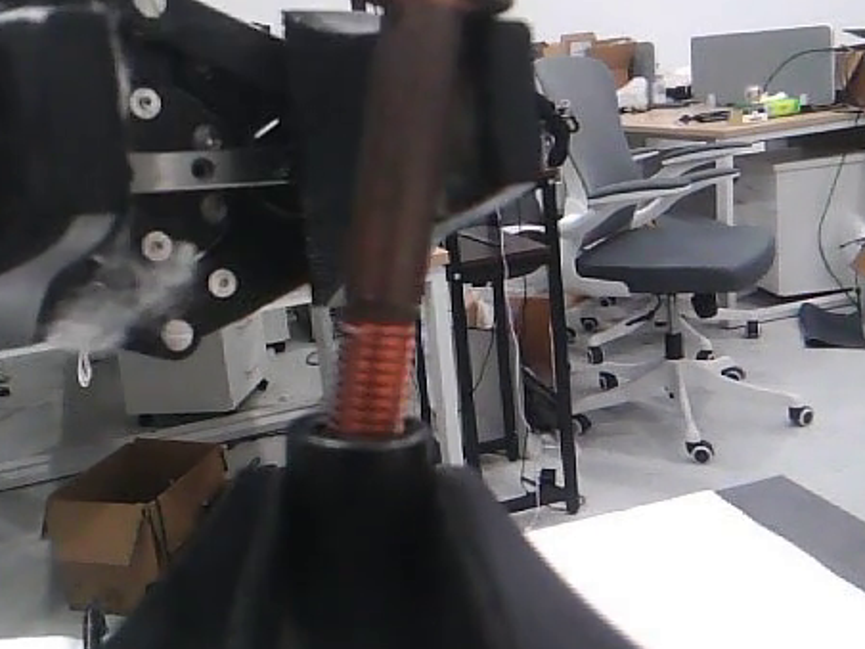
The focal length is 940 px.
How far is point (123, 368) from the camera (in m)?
3.105
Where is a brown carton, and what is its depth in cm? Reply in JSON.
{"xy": [136, 514], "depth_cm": 194.7}
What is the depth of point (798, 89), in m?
3.446
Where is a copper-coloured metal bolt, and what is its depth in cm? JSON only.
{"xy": [400, 186], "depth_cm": 10.2}
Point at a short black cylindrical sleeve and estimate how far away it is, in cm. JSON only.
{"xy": [356, 571], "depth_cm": 10.5}
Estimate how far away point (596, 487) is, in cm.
235.2
